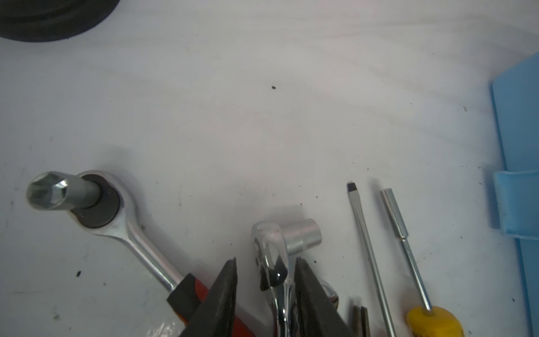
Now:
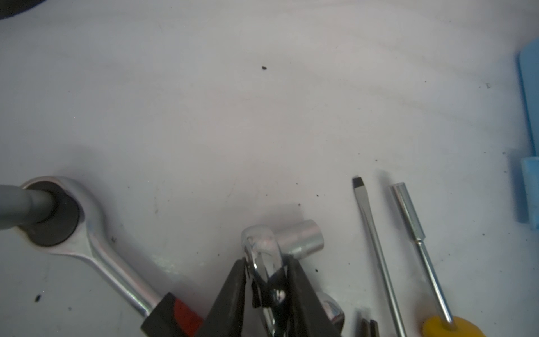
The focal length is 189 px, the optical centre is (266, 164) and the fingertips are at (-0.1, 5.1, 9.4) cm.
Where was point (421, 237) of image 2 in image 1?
[405, 235]
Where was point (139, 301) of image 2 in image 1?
[166, 277]
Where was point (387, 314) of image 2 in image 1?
[375, 303]
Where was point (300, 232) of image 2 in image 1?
[302, 228]
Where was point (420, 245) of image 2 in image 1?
[404, 242]
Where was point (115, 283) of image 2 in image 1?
[146, 262]
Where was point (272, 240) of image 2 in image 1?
[279, 233]
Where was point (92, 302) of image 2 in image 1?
[124, 278]
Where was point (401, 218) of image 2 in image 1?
[388, 219]
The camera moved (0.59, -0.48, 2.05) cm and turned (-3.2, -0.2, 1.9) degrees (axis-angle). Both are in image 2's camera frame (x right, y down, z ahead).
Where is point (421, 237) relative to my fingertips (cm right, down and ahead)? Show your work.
Match in image 1: (405, 235)
Lens distortion: small
With the camera's turn undone = (405, 235) rotated by (3.2, 0.2, -1.9) degrees = (406, 219)
Parallax in y = 219 - 237 = -18 px
Pixels from centre = 219 - 164 = 55 px
Depth = (focal length × move down - pixels from centre × move ahead) / parallax = (189 × (-0.48) - 55 × 2.05) / (-18) = (-90.72 - 112.75) / (-18) = -203.47 / (-18) = 11.3 cm
Right of the camera ≈ 9.3 cm
Down from the camera ≈ 4.1 cm
Offset = (right, down, depth) - fingertips = (9.3, 4.1, 11.3) - (-0.1, 5.1, 9.4) = (9.4, -1.0, 1.9) cm
Is that point where the fingertips would close? no
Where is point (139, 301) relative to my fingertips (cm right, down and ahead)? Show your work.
Match in image 1: (166, 277)
Lens distortion: small
With the camera's turn undone = (166, 277) rotated by (3.2, 0.2, -1.9) degrees = (173, 266)
Parallax in y = 266 - 301 = -35 px
Pixels from centre = 266 - 164 = 102 px
Depth = (focal length × move down - pixels from centre × move ahead) / parallax = (189 × (-0.48) - 102 × 2.05) / (-35) = (-90.72 - 209.1) / (-35) = -299.82 / (-35) = 8.6 cm
Right of the camera ≈ -5.8 cm
Down from the camera ≈ 5.8 cm
Offset = (right, down, depth) - fingertips = (-5.8, 5.8, 8.6) - (-0.1, 5.1, 9.4) = (-5.7, 0.7, -0.8) cm
Is that point where the fingertips would close? no
